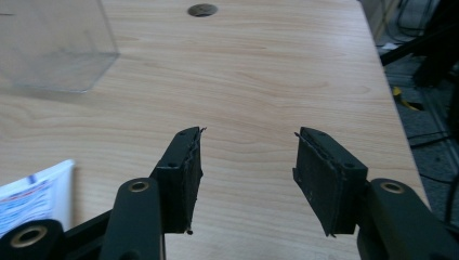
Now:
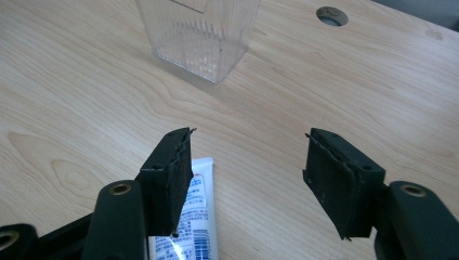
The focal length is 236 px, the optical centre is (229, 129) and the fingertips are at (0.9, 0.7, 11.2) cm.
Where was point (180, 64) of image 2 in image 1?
[43, 87]
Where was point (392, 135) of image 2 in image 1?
[270, 85]
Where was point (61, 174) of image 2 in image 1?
out of view
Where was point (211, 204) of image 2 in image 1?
[65, 206]
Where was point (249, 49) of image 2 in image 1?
[120, 55]
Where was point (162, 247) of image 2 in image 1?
out of view
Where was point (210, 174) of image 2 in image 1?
[67, 177]
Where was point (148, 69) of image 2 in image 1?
[6, 101]
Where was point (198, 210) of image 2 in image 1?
[38, 215]
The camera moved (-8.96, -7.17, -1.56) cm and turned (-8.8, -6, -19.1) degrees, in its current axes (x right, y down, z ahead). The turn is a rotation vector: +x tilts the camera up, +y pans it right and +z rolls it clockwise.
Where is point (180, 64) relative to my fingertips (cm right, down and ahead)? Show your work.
Match in image 1: (43, 87)
Lens distortion: small
Without the rotation = (43, 87) rotated by (8.8, 6, 19.1) degrees = (99, -2)
Shift in x = 99 − 180 = -81 px
Pixels from centre = 99 − 229 = -130 px
Depth = (focal length × move right − pixels from centre × move ahead) / shift = (236 × (-8.96) − (-130) × (-1.56)) / (-81) = (-2114.56 − 202.8) / (-81) = -2317.36 / (-81) = 28.6 cm
Right of the camera = (x − centre x) × depth / focal length = (180 − 229) × 28.6 / 236 = -5.9 cm
Down from the camera = (y − centre y) × depth / focal length = (64 − 129) × 28.6 / 236 = -7.9 cm
Offset = (right, down, depth) − fingertips = (-5.9, -7.9, 28.6) − (0.9, 0.7, 11.2) = (-6.8, -8.6, 17.4) cm
Between the fingers? no
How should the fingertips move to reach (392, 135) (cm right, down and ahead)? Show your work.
Match in image 1: (270, 85)
Lens distortion: small
Without the rotation = (270, 85) rotated by (8.8, 6, 19.1) degrees = (317, 66)
Shift in x = 317 − 392 = -75 px
Pixels from centre = 317 − 229 = 88 px
Depth = (focal length × move right − pixels from centre × move ahead) / shift = (236 × (-8.96) − 88 × (-1.56)) / (-75) = (-2114.56 − (-137.28)) / (-75) = -1977.28 / (-75) = 26.4 cm
Right of the camera ≈ 18.5 cm
Down from the camera ≈ 0.7 cm
Offset = (right, down, depth) − fingertips = (18.5, 0.7, 26.4) − (0.9, 0.7, 11.2) = (17.6, 0.0, 15.2) cm
Between the fingers? no
